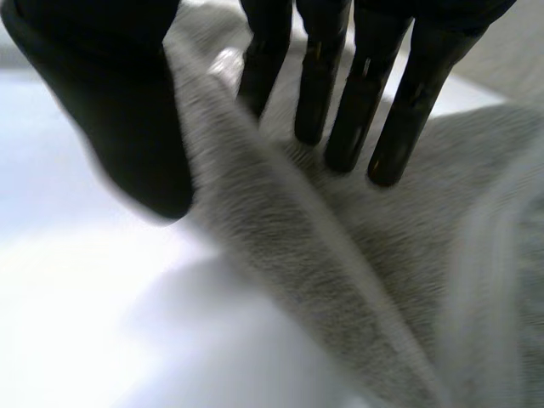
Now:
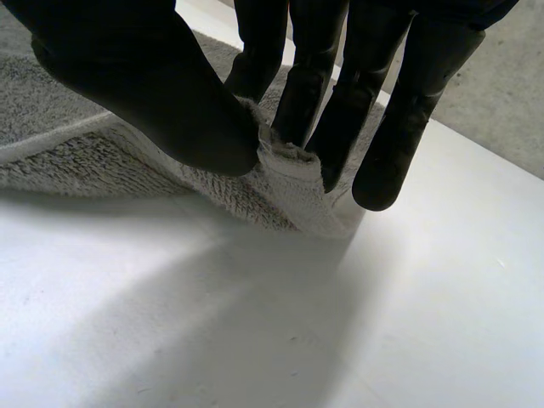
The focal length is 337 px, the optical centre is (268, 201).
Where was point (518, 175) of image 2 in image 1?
out of view
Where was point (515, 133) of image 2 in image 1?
out of view
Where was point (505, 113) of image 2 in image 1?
out of view
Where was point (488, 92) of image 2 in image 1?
out of view
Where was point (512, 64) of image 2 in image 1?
out of view
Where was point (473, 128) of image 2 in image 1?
out of view
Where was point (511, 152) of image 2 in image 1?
out of view
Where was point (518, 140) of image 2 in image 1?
out of view
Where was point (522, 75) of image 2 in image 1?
out of view
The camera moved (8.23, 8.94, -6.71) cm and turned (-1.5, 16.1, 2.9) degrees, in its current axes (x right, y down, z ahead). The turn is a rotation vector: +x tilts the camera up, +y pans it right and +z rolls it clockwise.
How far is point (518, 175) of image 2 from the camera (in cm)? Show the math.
Same point in image 1: out of view, so can't triangulate
Depth ≈ 48.5 cm
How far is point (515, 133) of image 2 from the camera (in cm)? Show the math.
Same point in image 1: out of view, so can't triangulate
Depth ≈ 52.5 cm
